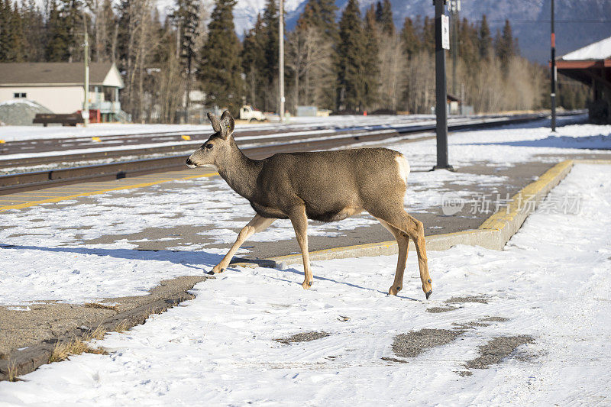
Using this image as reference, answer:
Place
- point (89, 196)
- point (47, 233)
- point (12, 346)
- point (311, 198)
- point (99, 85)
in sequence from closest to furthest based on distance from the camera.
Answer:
point (12, 346) → point (311, 198) → point (47, 233) → point (89, 196) → point (99, 85)

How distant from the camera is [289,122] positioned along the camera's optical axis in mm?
65562

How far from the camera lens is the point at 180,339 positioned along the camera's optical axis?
5531 millimetres

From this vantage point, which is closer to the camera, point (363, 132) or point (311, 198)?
point (311, 198)

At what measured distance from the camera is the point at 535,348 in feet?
18.0

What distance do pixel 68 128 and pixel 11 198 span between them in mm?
38660

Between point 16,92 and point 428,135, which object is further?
point 16,92

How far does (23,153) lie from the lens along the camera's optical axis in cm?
2655

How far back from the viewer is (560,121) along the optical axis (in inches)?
2240

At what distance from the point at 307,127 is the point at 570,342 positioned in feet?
152

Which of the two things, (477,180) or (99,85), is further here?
(99,85)

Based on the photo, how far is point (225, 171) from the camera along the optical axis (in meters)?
7.57

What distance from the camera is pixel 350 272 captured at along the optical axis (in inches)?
312

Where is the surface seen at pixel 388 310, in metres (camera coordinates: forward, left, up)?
(6.61, -0.68, -0.88)

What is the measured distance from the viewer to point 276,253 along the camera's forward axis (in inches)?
339

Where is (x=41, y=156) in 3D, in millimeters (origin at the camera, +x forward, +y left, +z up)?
(25094, 8232, 1477)

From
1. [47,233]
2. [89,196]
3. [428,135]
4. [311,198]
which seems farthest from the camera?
[428,135]

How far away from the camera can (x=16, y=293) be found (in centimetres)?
659

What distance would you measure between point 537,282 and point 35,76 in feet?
251

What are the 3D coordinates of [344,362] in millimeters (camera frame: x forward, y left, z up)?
(5184, -253, -1024)

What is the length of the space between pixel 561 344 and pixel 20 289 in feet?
14.2

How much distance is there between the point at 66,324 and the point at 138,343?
607 mm

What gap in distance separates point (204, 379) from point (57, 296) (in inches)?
88.6
